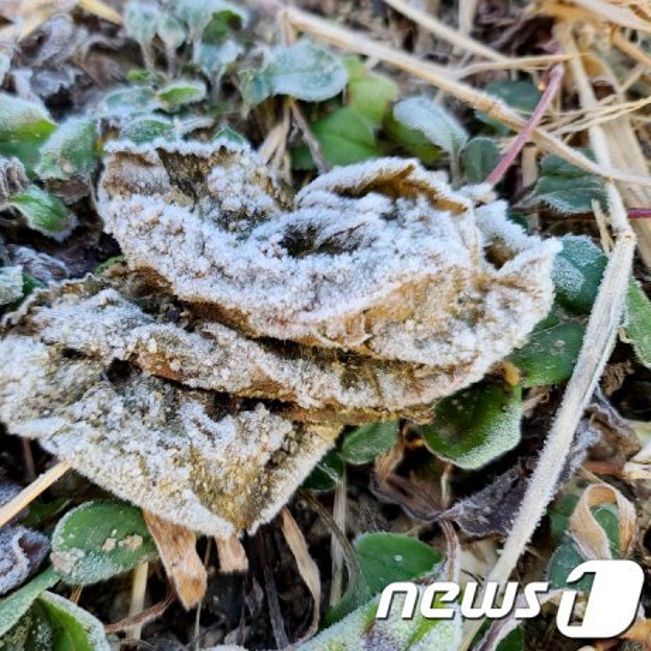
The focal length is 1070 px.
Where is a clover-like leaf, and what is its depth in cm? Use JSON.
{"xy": [100, 541], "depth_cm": 16.2}
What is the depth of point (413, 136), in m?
0.198
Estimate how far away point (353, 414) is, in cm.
16.4
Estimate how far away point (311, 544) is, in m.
0.179
